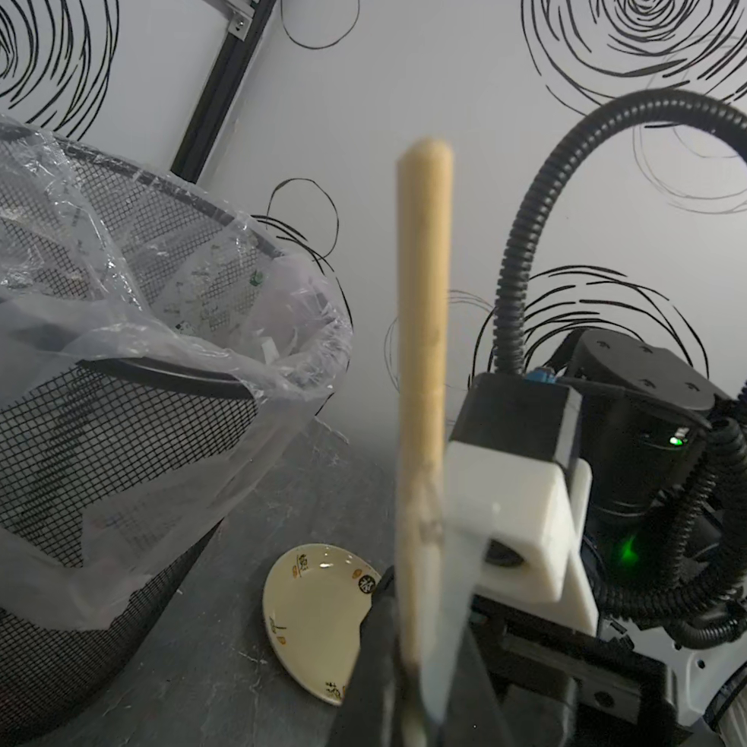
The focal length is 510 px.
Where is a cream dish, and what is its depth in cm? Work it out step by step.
Pixel: (312, 614)
Endpoints: (292, 678), (334, 545)
Apparent span = √((334 − 292)² + (678 − 545)²) = 139 px
True span ≈ 12.7 cm
Depth = focal length × true span ÷ apparent span = 510 × 12.7 ÷ 139 = 46.6 cm
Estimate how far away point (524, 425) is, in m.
0.13
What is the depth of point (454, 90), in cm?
68.5
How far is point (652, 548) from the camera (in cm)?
21.4
